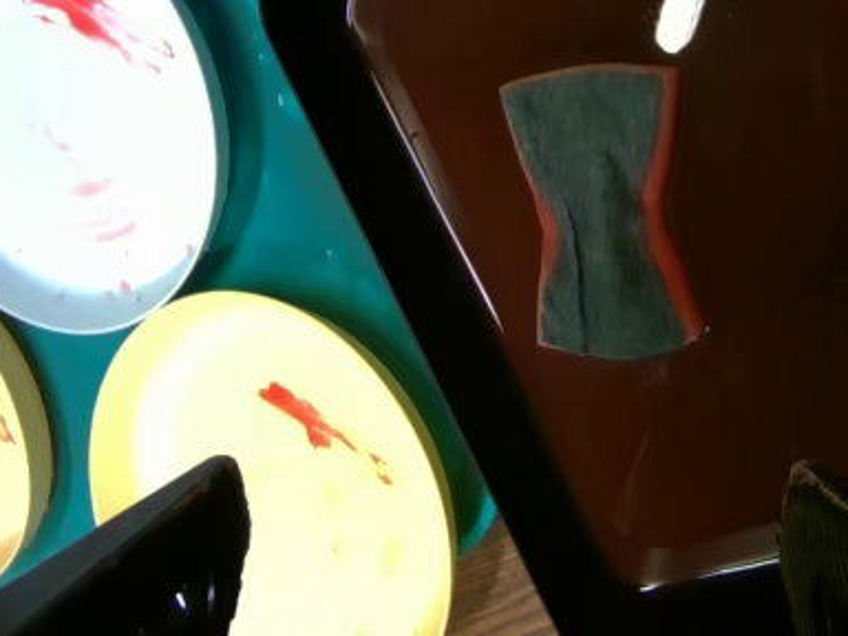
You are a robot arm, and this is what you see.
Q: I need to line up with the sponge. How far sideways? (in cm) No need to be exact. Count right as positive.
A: 3
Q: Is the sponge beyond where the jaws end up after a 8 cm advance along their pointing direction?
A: Yep
